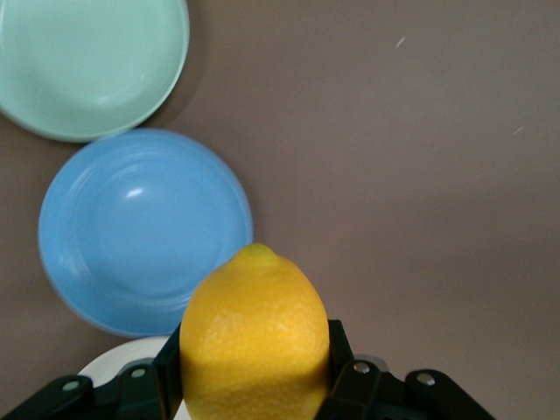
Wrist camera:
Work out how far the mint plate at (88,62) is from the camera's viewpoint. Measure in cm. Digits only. 31.8
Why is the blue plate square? It isn't square; it's round.
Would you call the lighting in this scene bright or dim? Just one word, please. Dim
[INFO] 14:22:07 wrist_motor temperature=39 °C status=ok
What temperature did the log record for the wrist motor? 39 °C
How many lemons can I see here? There is one lemon.
